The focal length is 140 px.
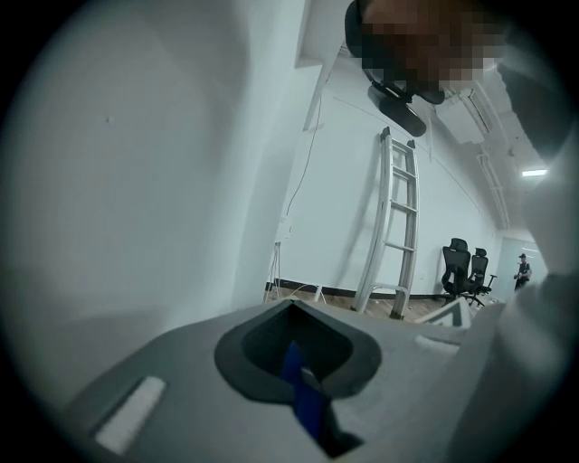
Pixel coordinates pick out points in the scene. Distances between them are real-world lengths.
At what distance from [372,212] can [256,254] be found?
4.272 ft

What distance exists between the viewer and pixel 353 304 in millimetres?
1034

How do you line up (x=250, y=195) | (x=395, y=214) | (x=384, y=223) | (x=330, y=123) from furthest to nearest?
(x=395, y=214) > (x=330, y=123) > (x=384, y=223) > (x=250, y=195)

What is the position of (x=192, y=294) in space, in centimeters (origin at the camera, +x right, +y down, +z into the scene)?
(-20.4, 13.0, 22.8)

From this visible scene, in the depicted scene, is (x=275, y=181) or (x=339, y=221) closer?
(x=275, y=181)

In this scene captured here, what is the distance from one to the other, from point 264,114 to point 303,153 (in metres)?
0.906

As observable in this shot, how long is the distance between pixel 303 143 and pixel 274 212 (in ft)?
3.343

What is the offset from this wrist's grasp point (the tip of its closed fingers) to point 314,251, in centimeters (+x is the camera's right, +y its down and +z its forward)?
(19.9, 14.2, 114.5)

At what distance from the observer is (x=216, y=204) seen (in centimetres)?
25.9

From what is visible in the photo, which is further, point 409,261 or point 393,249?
point 393,249

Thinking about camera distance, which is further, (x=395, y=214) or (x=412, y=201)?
(x=395, y=214)

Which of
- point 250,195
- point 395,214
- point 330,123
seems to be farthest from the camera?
point 395,214

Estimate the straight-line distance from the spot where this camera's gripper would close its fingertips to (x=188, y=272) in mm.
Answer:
225

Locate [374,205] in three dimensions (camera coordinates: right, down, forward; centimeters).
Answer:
(86.7, -26.6, 129.4)

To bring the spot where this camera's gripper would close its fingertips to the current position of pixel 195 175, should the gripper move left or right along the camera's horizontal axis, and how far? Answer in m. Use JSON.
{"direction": "left", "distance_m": 0.159}

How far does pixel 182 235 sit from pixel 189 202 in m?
0.054

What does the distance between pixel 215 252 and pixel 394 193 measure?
173.7cm

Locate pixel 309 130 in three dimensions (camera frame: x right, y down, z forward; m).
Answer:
(0.167, -0.958, 1.124)

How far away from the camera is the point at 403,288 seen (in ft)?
3.156

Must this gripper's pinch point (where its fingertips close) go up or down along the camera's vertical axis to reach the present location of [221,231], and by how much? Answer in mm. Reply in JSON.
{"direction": "up", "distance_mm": 53}

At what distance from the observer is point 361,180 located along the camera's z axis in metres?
1.255

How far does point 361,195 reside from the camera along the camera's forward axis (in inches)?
49.93

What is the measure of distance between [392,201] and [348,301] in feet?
3.398

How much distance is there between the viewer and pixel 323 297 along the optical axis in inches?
45.60

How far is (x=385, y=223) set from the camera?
1.007 m

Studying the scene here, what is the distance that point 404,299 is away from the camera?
3.098 feet

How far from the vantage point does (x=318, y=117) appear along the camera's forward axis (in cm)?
110.9
